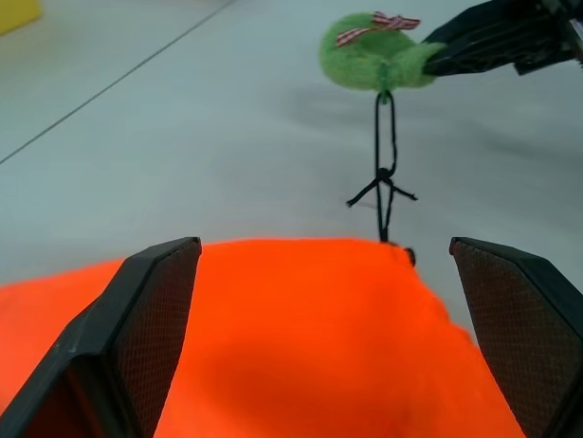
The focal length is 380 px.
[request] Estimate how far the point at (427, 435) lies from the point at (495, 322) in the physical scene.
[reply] 6.8 cm
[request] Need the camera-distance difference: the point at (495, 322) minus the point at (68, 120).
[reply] -16.2 cm
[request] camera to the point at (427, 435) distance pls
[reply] 12.7 cm
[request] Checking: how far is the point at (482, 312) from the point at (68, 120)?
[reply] 26.2 cm
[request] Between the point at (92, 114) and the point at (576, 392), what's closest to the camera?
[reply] the point at (576, 392)
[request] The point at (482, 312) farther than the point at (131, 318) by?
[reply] 2.6 cm
